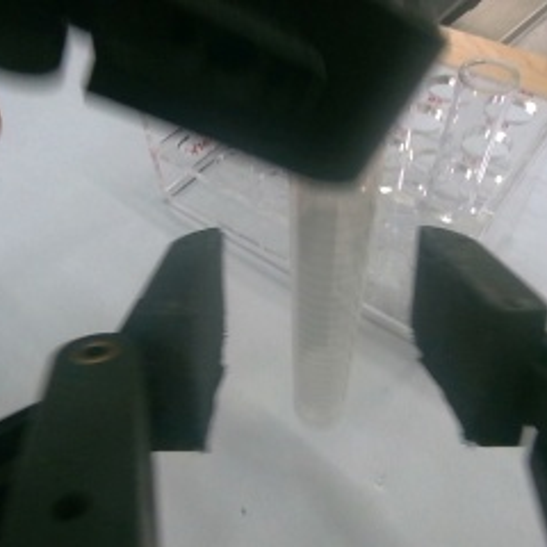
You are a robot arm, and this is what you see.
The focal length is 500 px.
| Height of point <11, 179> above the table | 0 mm |
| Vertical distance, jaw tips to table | 82 mm |
